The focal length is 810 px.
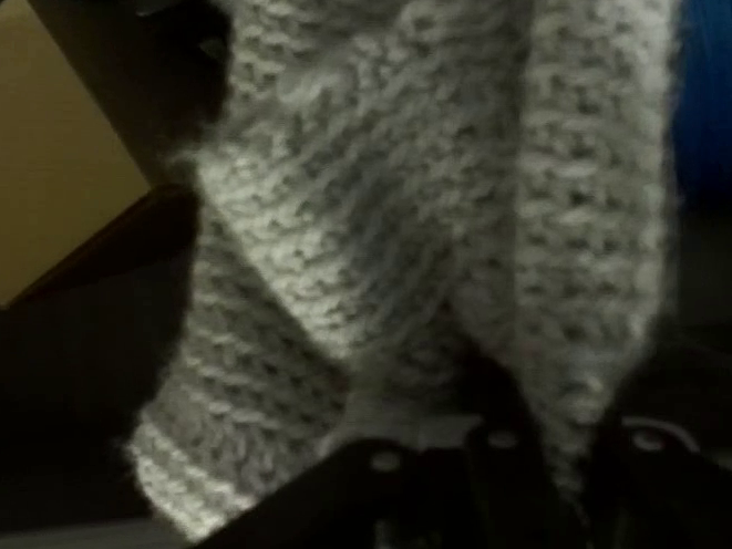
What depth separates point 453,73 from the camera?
144mm

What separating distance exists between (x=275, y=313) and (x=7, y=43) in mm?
254

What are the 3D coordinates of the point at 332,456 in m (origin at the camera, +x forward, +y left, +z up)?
(0.118, 0.005, -0.027)

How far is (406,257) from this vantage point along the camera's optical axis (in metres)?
0.15

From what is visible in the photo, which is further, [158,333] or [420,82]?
[158,333]

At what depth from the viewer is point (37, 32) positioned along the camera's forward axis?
0.34m

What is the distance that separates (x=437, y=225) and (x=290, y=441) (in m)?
0.05

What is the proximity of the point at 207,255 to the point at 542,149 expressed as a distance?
6.9 cm

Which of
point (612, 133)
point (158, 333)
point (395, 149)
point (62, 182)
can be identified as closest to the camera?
point (612, 133)

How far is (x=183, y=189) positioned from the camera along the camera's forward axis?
0.35 metres

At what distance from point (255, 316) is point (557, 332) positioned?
0.06 meters

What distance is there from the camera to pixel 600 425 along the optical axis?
0.13m

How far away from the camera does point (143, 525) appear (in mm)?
196

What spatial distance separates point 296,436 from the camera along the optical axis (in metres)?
0.16

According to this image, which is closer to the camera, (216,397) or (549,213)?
(549,213)

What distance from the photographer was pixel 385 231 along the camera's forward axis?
0.15 metres

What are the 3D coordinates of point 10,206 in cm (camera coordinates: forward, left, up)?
(35.7, 15.4, 2.9)

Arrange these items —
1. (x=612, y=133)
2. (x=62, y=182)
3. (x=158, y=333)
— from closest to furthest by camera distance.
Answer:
(x=612, y=133) < (x=62, y=182) < (x=158, y=333)

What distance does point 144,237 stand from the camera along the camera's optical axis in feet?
1.28

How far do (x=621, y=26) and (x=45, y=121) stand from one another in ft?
0.92

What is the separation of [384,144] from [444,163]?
0.01 metres

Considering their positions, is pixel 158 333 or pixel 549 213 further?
pixel 158 333

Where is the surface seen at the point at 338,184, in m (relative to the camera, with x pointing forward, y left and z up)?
(0.148, 0.005, 0.016)
